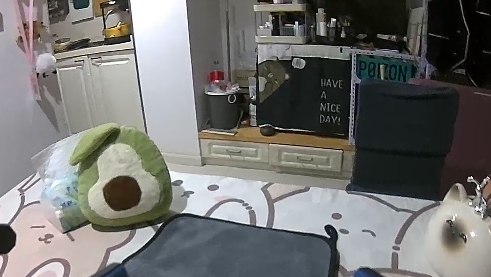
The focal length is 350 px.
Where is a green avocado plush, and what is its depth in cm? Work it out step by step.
Pixel: (122, 181)
Edges: (111, 123), (130, 224)
Size in pixels = sqrt((130 - 111)**2 + (224 - 123)**2) = 103 px
Real size ~ 18.8 cm
Depth = focal length * real size / size in pixels = 350 * 18.8 / 103 = 63.9 cm
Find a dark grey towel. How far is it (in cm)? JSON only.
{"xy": [241, 269], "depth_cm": 50.4}
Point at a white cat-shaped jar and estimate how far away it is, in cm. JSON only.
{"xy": [473, 250], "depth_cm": 39.9}
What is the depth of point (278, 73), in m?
2.17
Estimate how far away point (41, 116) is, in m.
1.18
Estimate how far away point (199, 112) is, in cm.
242.3
